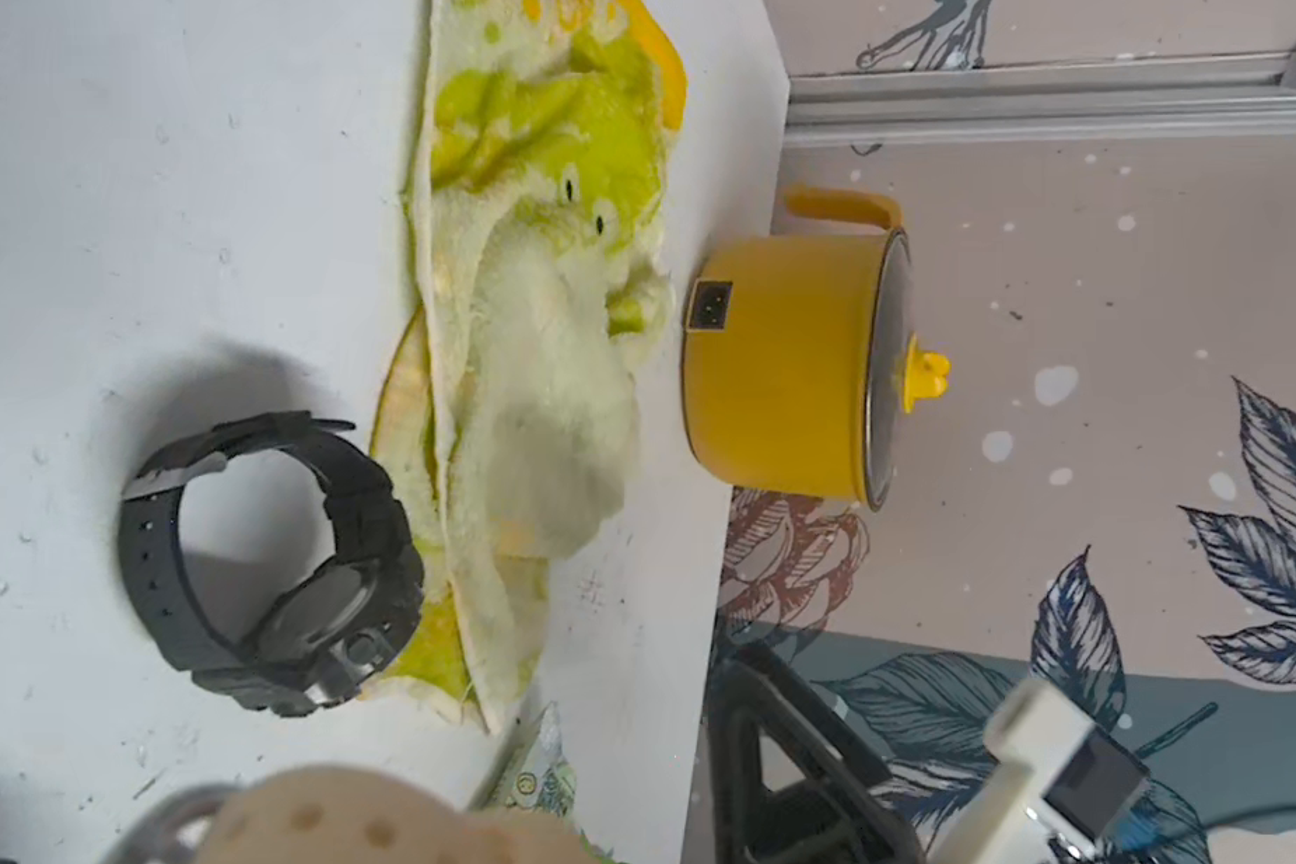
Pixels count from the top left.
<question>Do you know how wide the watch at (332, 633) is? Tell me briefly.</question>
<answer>That'd be about 2.9 inches.</answer>
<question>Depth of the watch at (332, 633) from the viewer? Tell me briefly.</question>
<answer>10.0 inches or so.</answer>
